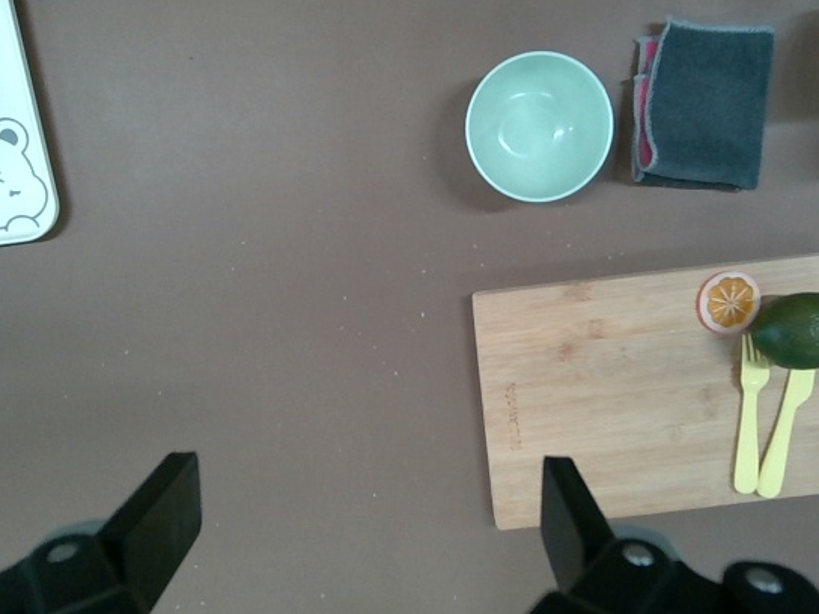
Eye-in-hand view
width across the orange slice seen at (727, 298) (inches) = 2.3
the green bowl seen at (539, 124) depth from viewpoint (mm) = 504
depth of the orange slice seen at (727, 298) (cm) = 52.3
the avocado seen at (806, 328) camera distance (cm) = 47.1
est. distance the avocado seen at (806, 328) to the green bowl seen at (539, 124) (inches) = 10.8
